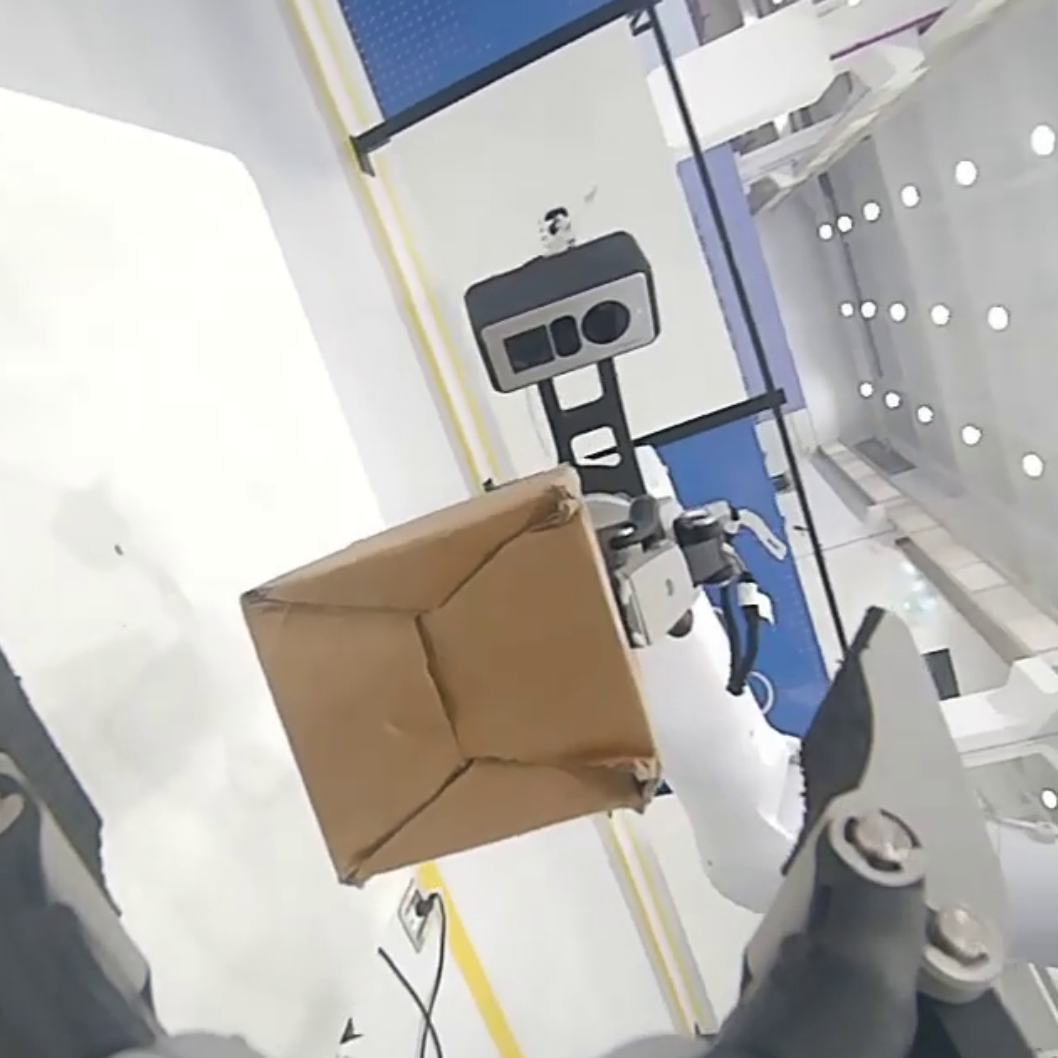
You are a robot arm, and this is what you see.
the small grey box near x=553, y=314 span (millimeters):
65
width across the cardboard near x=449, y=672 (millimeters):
86
